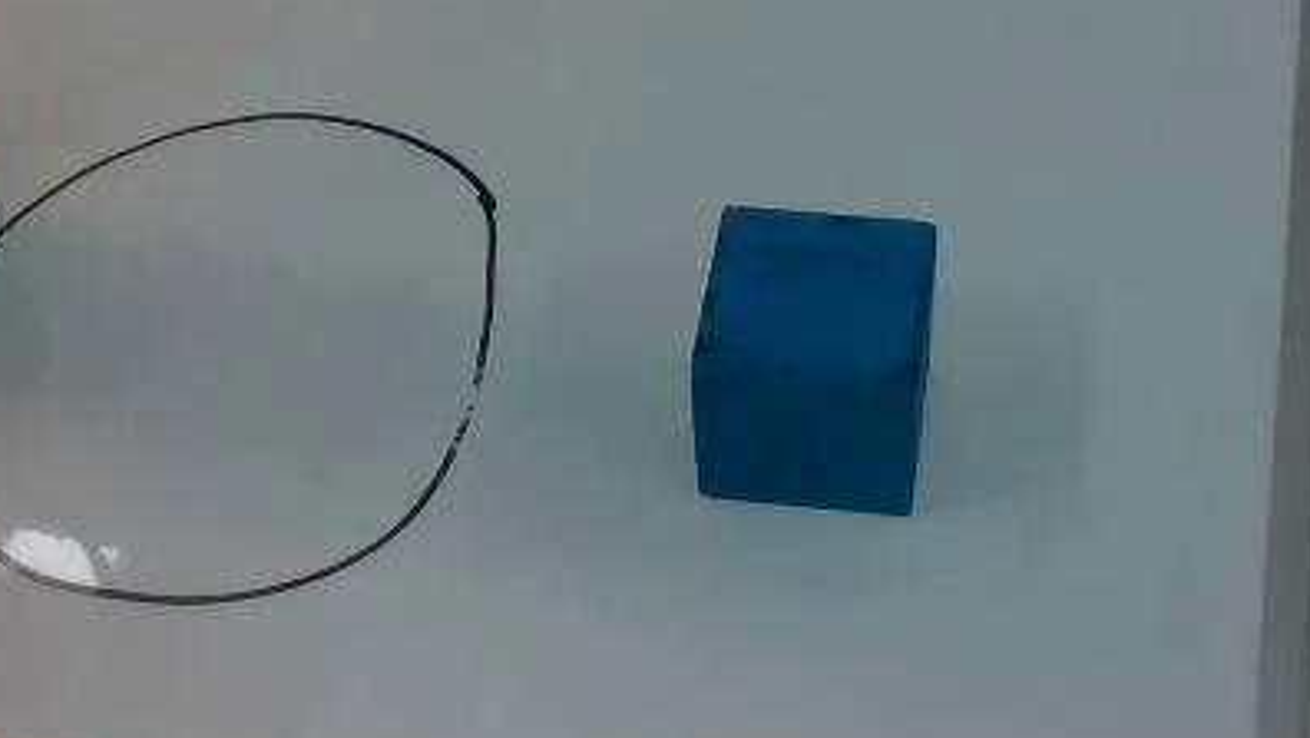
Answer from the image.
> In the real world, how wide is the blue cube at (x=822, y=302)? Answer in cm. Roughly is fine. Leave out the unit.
5
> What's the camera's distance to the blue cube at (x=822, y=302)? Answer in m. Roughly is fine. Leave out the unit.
0.44
